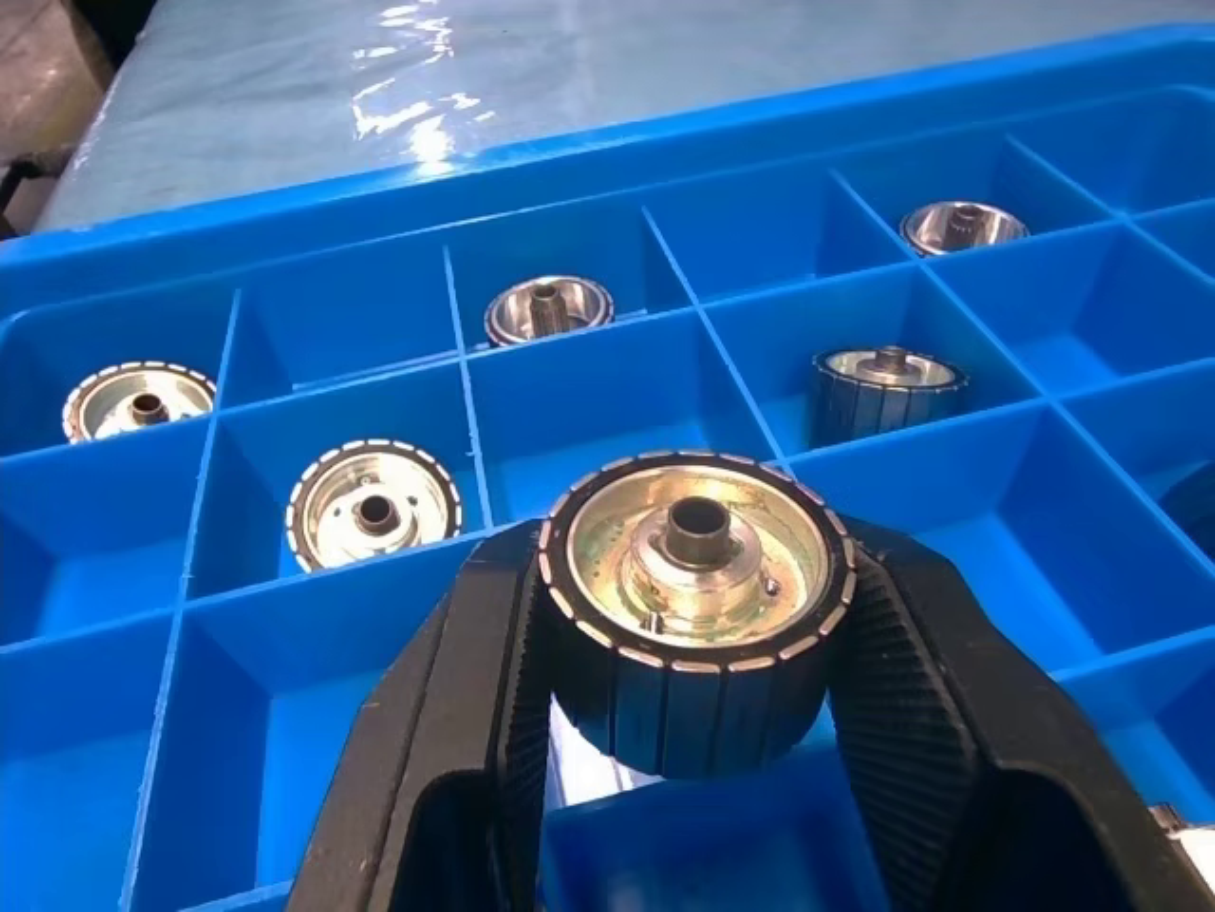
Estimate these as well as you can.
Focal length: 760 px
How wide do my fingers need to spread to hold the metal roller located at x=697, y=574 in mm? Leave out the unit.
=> 30
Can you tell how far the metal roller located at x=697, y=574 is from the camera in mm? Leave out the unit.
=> 77
